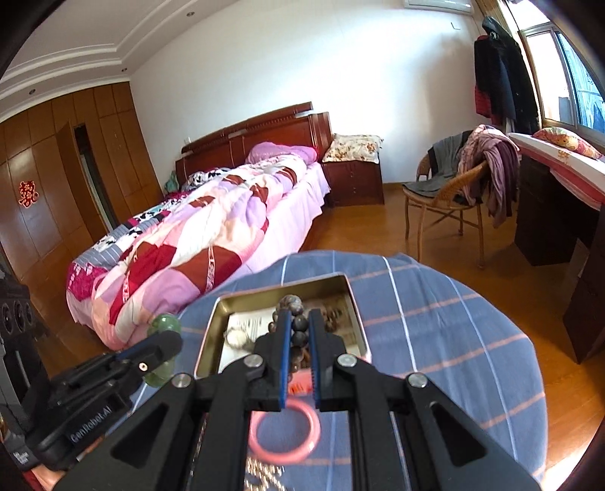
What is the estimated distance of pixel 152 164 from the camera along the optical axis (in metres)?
2.945

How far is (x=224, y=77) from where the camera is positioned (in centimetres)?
200.4

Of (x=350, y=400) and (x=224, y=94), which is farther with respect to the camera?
(x=224, y=94)

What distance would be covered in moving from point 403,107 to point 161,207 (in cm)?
244.9

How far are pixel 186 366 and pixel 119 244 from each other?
1184 mm

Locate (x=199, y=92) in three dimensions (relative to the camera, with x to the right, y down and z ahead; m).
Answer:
(-1.197, -2.072, 2.167)

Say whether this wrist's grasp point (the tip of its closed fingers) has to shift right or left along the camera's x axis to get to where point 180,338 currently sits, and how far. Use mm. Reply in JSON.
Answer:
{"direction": "left", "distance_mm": 85}

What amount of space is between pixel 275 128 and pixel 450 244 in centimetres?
191.2

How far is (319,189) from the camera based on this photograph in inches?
71.98

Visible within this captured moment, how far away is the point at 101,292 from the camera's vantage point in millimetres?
760

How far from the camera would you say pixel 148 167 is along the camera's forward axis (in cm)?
289.1

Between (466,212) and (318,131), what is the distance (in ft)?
4.886

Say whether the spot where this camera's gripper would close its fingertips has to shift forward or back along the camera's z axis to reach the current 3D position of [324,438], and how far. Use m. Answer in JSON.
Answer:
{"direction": "forward", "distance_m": 0.047}

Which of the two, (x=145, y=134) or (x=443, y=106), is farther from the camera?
(x=145, y=134)

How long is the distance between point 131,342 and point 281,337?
0.870 m

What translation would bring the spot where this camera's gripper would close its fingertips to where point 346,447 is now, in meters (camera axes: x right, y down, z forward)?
(0.047, 0.145, 0.033)

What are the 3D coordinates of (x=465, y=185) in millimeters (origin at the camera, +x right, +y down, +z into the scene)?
(739, -316, 771)

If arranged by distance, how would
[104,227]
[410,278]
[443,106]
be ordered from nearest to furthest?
[410,278], [443,106], [104,227]

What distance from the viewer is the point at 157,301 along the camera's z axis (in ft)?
1.888

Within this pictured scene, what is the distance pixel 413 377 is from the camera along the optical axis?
0.211ft

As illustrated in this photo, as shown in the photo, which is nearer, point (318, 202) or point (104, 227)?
point (318, 202)

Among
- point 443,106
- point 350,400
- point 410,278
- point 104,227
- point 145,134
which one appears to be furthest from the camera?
point 145,134

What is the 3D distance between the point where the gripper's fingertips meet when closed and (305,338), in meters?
0.020

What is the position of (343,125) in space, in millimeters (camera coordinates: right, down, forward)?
(488, -1344, 2051)

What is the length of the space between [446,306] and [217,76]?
3.042 meters

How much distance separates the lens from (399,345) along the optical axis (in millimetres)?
244

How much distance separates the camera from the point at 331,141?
78.45 inches
